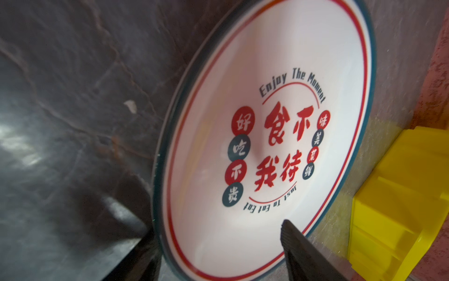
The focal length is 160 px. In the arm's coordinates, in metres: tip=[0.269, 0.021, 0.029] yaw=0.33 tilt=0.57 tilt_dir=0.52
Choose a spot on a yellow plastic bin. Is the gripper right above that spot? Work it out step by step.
Yellow plastic bin: at (401, 199)
Going straight down, the gripper lands at: (214, 216)
Gap right in the image: about 0.331 m
Gap up in the image: about -0.106 m (measured parallel to the ground, though from here the point appears above the landing spot)
Image right, in the arm's axes = (cos(yaw), sin(yaw)) = (cos(0.33), sin(0.33)) = (0.946, 0.324)
Image up, in the arm's axes = (-sin(yaw), cos(yaw)) = (-0.324, 0.946)
Move = gap right * image right + gap up * image up = 0.331 * (0.946, 0.324) + (-0.106) * (-0.324, 0.946) = (0.347, 0.007) m
Target = tip + move = (0.269, 0.021) + (0.347, 0.007) = (0.616, 0.028) m
Distance to move = sqrt(0.347^2 + 0.007^2) = 0.347 m
Lined up (within 0.02 m)? 0.347 >= 0.02, so no
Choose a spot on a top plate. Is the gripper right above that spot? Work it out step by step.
Top plate: at (267, 117)
Going straight down, the gripper lands at: (214, 216)
Gap right in the image: about 0.043 m
Gap up in the image: about 0.056 m
Image right, in the arm's axes = (cos(yaw), sin(yaw)) = (cos(0.33), sin(0.33)) = (0.946, 0.324)
Image up, in the arm's axes = (-sin(yaw), cos(yaw)) = (-0.324, 0.946)
Move = gap right * image right + gap up * image up = 0.043 * (0.946, 0.324) + 0.056 * (-0.324, 0.946) = (0.023, 0.067) m
Target = tip + move = (0.269, 0.021) + (0.023, 0.067) = (0.292, 0.088) m
Distance to move = sqrt(0.023^2 + 0.067^2) = 0.071 m
Lined up (within 0.02 m)? 0.071 >= 0.02, so no
